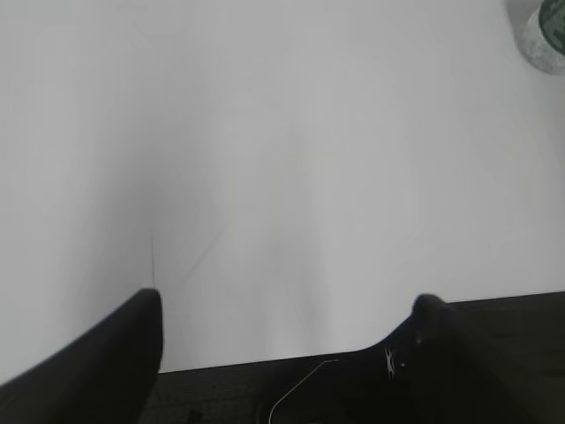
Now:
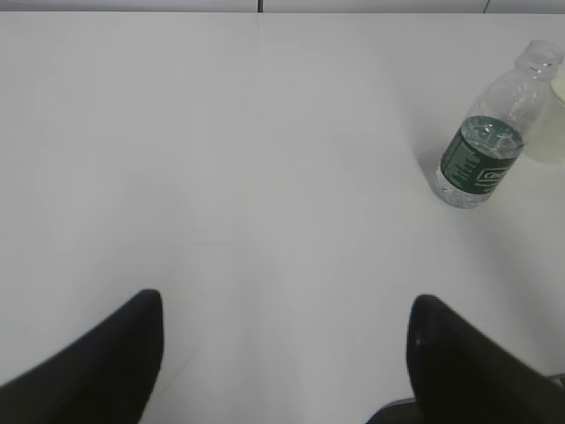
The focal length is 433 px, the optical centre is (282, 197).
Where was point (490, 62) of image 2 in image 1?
out of view
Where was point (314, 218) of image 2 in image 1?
[362, 84]
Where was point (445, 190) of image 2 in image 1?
[534, 48]
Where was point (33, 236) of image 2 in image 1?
[16, 93]
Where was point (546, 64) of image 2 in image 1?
out of view
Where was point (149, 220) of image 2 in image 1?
[155, 78]
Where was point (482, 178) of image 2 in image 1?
out of view
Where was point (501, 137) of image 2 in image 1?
out of view
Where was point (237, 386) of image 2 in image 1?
[262, 284]
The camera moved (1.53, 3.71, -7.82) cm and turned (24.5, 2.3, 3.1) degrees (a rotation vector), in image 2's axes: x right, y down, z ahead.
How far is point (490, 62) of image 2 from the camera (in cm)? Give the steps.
Match in image 1: out of view, so can't triangulate
Depth ~ 63.9 cm
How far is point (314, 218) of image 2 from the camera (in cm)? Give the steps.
Match in image 1: (362, 84)
Lens distortion: small
With the camera's turn undone = (362, 84) rotated by (-24.5, -2.3, -3.1) degrees = (341, 269)
Parallax in y = 269 - 218 = 51 px
Pixels from centre = 269 - 197 = 72 px
Depth = (focal length * move down - pixels from centre * move ahead) / parallax = (433 * 3.71 - 72 * (-7.82)) / 51 = (1606.43 - (-563.04)) / 51 = 2169.47 / 51 = 42.5 cm
